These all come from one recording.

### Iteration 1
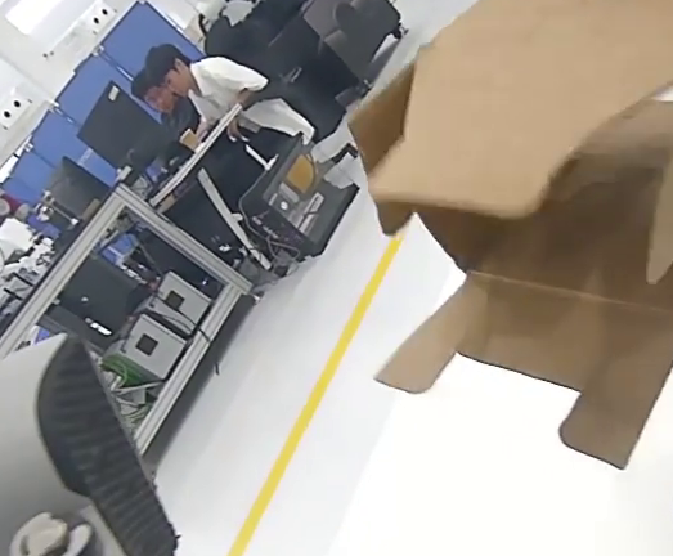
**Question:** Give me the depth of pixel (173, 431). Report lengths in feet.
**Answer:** The depth of pixel (173, 431) is 10.0 feet.


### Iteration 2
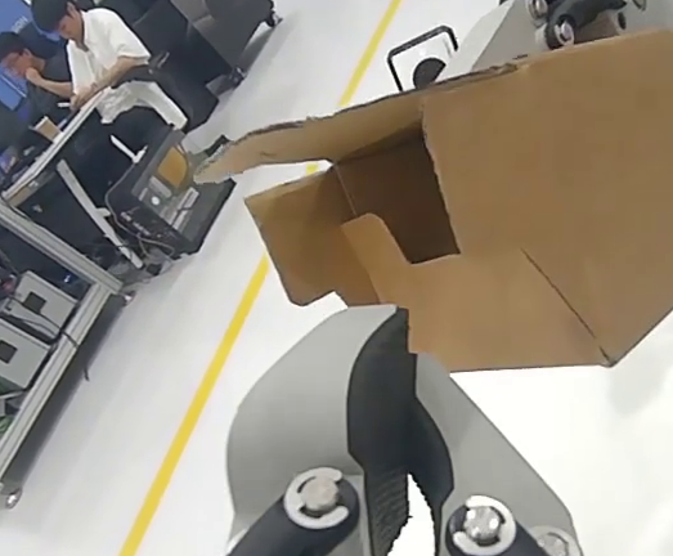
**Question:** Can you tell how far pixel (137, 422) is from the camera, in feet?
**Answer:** In camera coordinates, pixel (137, 422) has a depth of 7.8 feet.

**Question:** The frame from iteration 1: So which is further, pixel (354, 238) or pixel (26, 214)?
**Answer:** Comparing pixel (26, 214) and pixel (354, 238), the more distant object is pixel (26, 214).

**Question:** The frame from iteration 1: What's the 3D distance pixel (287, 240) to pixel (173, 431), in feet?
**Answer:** The distance separating pixel (287, 240) and pixel (173, 431) is roughly 3.6 feet.

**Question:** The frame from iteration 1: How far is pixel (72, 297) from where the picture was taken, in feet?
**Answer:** From where the picture was taken, pixel (72, 297) is about 11.2 feet away.

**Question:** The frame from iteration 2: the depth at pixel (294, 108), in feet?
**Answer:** The depth of pixel (294, 108) is 10.8 feet.

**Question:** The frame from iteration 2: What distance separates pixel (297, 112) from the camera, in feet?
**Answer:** From the lens, pixel (297, 112) is about 10.6 feet away.

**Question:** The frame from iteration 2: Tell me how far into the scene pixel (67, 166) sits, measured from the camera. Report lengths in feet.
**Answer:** Pixel (67, 166) sits 9.8 feet from the camera.

